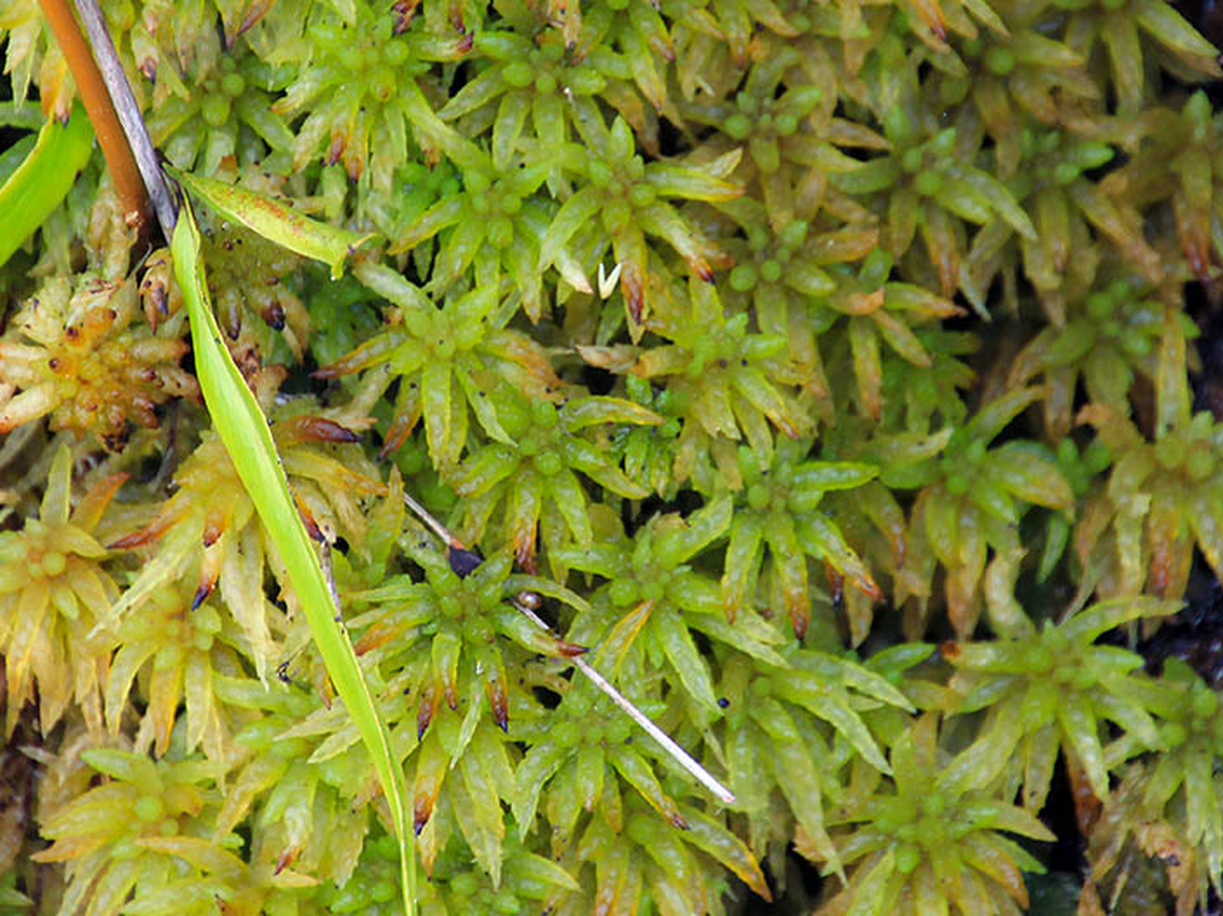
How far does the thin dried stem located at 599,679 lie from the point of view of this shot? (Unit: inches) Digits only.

5.8

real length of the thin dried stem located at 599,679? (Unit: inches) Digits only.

1.3

